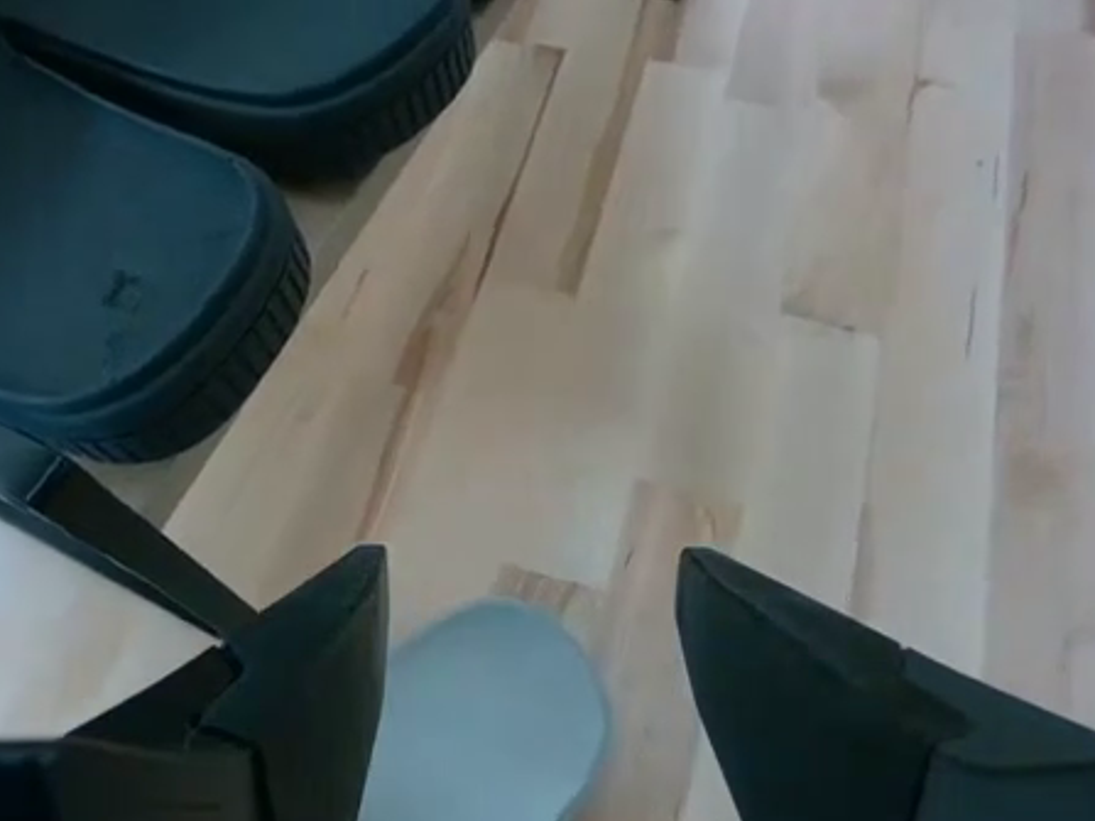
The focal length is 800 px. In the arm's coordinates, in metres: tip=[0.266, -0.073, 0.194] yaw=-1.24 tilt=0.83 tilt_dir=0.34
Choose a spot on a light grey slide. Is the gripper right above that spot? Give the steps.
Light grey slide: at (469, 765)
Going straight down, the gripper lands at: (504, 739)
Offset right in the image ≈ -0.011 m
Offset up in the image ≈ -0.008 m
Image right, in the arm's axes = (cos(yaw), sin(yaw)) = (cos(-1.24), sin(-1.24)) = (0.325, -0.946)
Image up, in the arm's axes = (-sin(yaw), cos(yaw)) = (0.946, 0.325)
Move = offset right · image right + offset up · image up = -0.011 · (0.325, -0.946) + (-0.008) · (0.946, 0.325) = (-0.011, 0.008) m
New position = tip + move = (0.266, -0.073) + (-0.011, 0.008) = (0.255, -0.065) m
Length of the move = √((-0.011)² + 0.008²) = 0.014 m
Lined up (within 0.02 m)? 0.014 < 0.02, so yes
